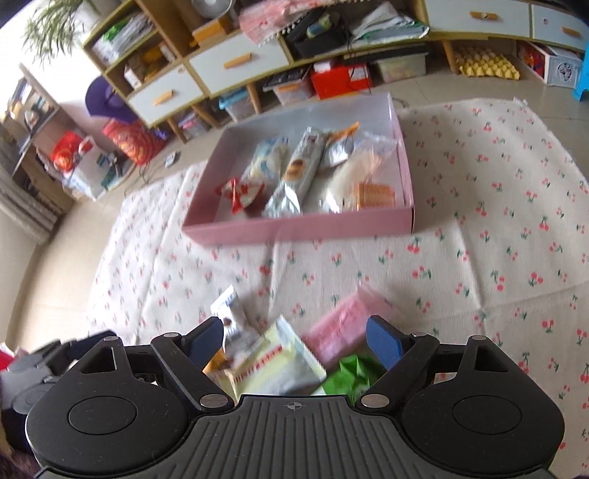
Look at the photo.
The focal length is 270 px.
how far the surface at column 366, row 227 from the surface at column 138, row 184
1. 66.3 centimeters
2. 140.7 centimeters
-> 2
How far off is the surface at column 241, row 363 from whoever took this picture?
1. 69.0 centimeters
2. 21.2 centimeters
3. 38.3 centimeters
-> 2
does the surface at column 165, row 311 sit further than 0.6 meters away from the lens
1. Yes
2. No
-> 2
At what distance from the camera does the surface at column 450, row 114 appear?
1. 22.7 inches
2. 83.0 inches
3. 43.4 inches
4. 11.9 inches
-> 4
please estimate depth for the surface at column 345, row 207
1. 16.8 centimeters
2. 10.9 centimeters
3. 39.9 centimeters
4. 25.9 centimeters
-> 4
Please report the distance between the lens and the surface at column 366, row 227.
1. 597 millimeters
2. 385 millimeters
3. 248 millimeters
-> 3
